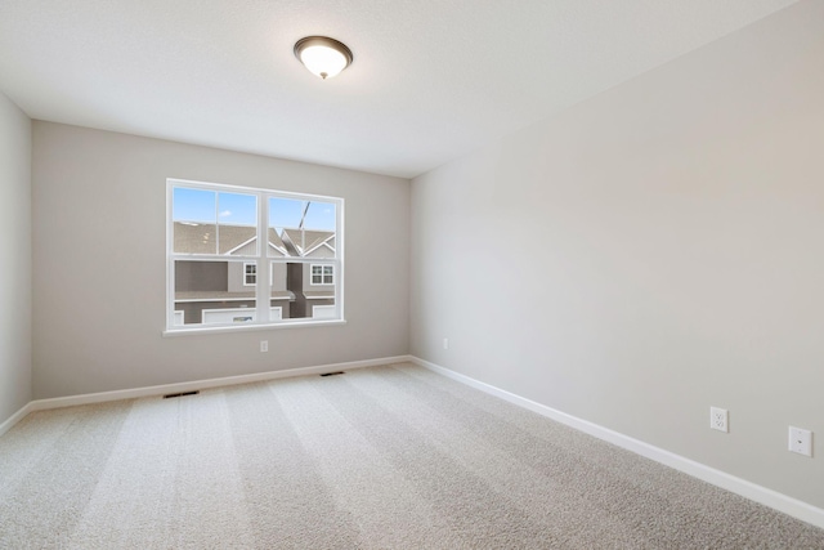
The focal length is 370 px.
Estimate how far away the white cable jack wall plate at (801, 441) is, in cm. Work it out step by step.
Edge pixels: (800, 428), (800, 454)
Real size ~ 13.0 cm
Size in pixels = 454 - 428 = 26 px
Depth = focal length * real size / size in pixels = 370 * 13.0 / 26 = 185.0 cm
